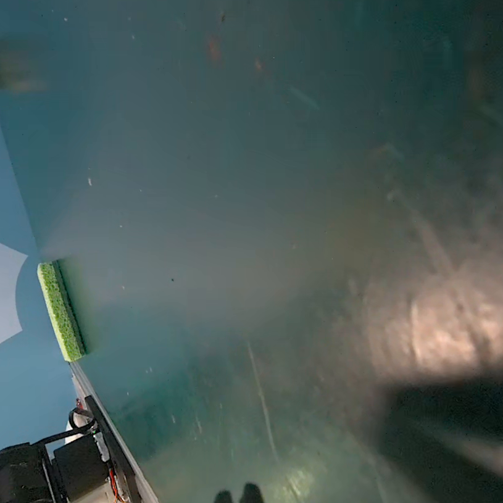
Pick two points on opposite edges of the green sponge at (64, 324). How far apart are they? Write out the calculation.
Actual size ≈ 11.4 cm
Edges: (45, 263), (75, 360)
Size in the image = √((75 − 45)² + (360 − 263)²) = 102 px
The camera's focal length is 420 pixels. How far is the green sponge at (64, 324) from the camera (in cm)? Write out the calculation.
Depth = focal length × actual size / size in the image = 420 × 11.4 / 102 = 46.9 cm
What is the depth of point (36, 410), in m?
0.783
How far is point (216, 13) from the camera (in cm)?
10.1
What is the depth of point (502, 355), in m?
0.063
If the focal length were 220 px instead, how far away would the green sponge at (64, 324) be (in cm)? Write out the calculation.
Depth = focal length × actual size / size in the image = 220 × 11.4 / 102 = 24.6 cm
